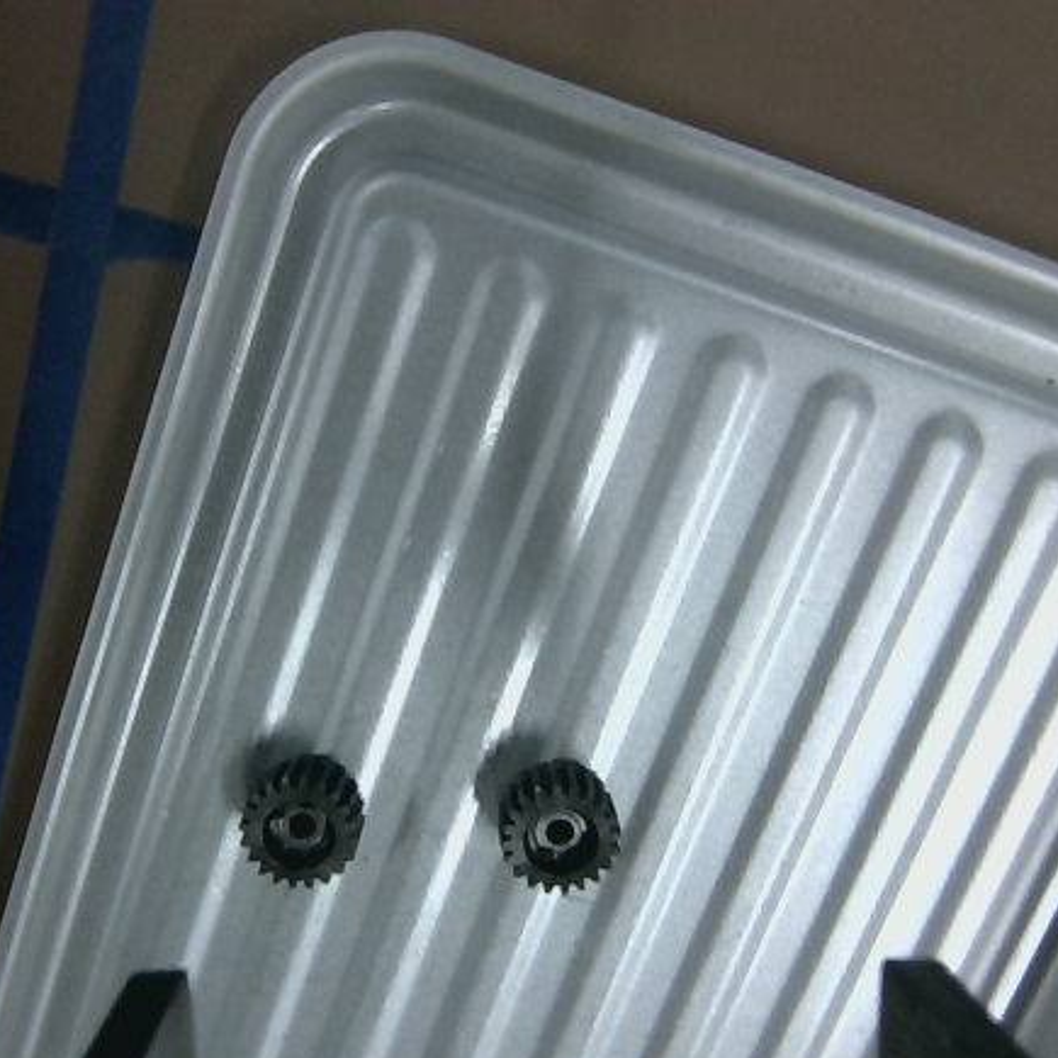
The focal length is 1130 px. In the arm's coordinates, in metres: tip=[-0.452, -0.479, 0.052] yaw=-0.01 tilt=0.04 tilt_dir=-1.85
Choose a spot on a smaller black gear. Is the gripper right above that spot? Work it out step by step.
Smaller black gear: pixel (302, 820)
Going straight down, the gripper lands at: (513, 868)
Error right in the image ≈ -0.039 m
Error up in the image ≈ 0.008 m
Image right, in the arm's axes = (cos(yaw), sin(yaw)) = (cos(-0.01), sin(-0.01)) = (1.000, -0.010)
Image up, in the arm's axes = (-sin(yaw), cos(yaw)) = (0.010, 1.000)
Move = error right × image right + error up × image up = -0.039 × (1.000, -0.010) + 0.008 × (0.010, 1.000) = (-0.039, 0.008) m
Target = tip + move = (-0.452, -0.479) + (-0.039, 0.008) = (-0.491, -0.471) m
Length of the move = √((-0.039)² + 0.008²) = 0.040 m
Lined up (within 0.02 m)? 0.040 ≥ 0.02, so no
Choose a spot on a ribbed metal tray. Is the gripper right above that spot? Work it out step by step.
Ribbed metal tray: pixel (582, 431)
Going straight down, the gripper lands at: (513, 868)
Error right in the image ≈ 0.013 m
Error up in the image ≈ 0.078 m
Image right, in the arm's axes = (cos(yaw), sin(yaw)) = (cos(-0.01), sin(-0.01)) = (1.000, -0.010)
Image up, in the arm's axes = (-sin(yaw), cos(yaw)) = (0.010, 1.000)
Move = error right × image right + error up × image up = 0.013 × (1.000, -0.010) + 0.078 × (0.010, 1.000) = (0.014, 0.078) m
Target = tip + move = (-0.452, -0.479) + (0.014, 0.078) = (-0.438, -0.401) m
Length of the move = √(0.014² + 0.078²) = 0.079 m
Lined up (within 0.02 m)? 0.079 ≥ 0.02, so no
